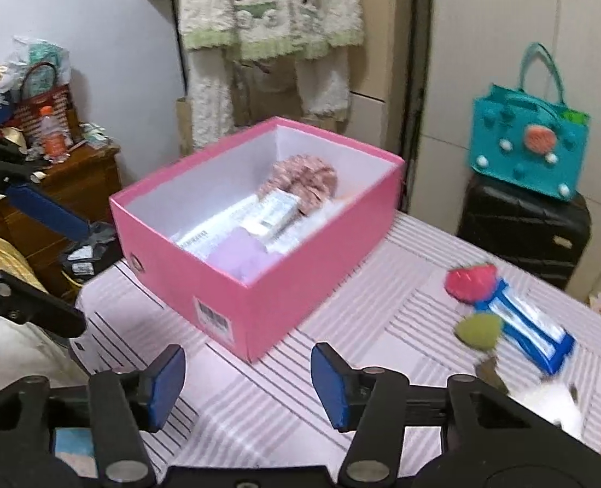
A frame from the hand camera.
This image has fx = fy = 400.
### which of the spot at pixel x=534, y=39 and the spot at pixel x=33, y=32 does the camera see from farther away
Farther: the spot at pixel x=33, y=32

### Camera distance of the spot at pixel x=258, y=403?
That's 34.7 cm.

### Tell me the distance from the viewpoint to the spot at pixel x=418, y=159.
Depth: 124.4 cm.

### Tell me the distance from the viewpoint to the spot at pixel x=553, y=164.
Roughly 84.1 cm.

### What's the camera's distance to the spot at pixel x=457, y=301?
Roughly 45.6 cm.

### Calculate the distance from the spot at pixel x=500, y=368 to the spot at pixel x=258, y=403.
Best guess: 25.3 cm.

